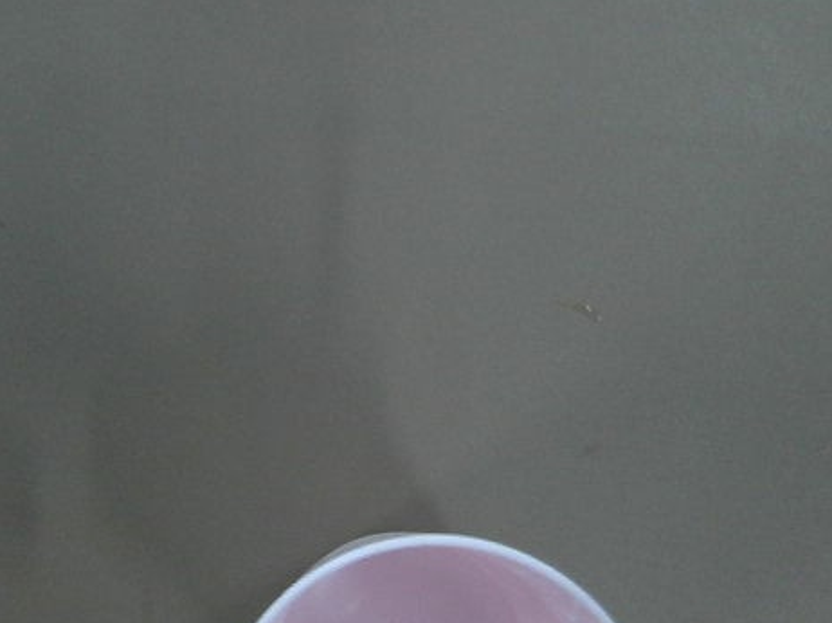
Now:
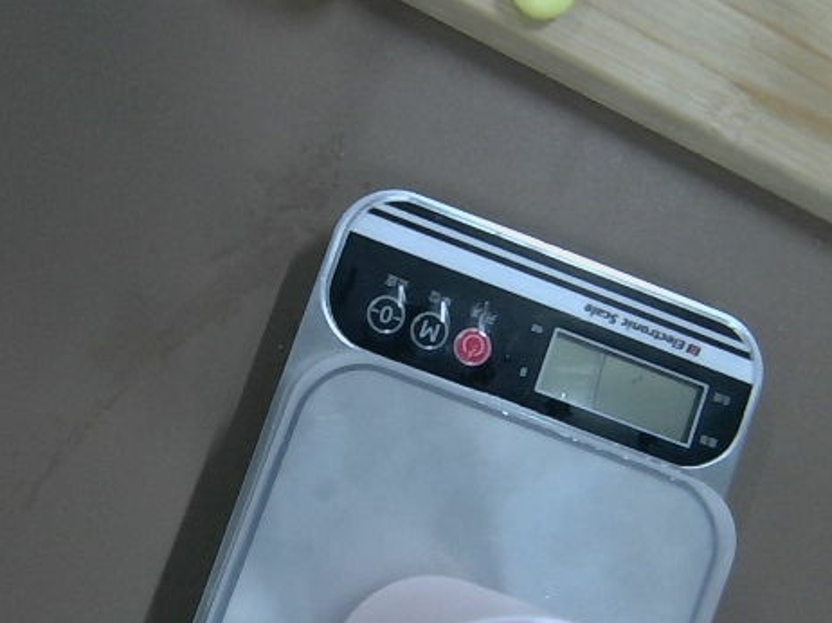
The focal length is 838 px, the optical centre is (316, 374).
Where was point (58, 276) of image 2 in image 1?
out of view
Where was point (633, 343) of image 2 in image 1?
out of view
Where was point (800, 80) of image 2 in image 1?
out of view
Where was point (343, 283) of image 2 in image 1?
out of view
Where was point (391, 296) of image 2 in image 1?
out of view
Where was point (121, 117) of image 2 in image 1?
out of view
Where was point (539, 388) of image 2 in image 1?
out of view
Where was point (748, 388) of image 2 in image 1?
out of view
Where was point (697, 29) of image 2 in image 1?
out of view
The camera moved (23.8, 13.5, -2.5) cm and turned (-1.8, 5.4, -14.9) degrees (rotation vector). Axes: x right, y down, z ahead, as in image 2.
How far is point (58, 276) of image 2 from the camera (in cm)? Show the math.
Match in image 1: out of view, so can't triangulate
Depth ≈ 26.8 cm
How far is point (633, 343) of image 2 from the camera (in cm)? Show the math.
Match in image 1: out of view, so can't triangulate
Depth ≈ 26.8 cm
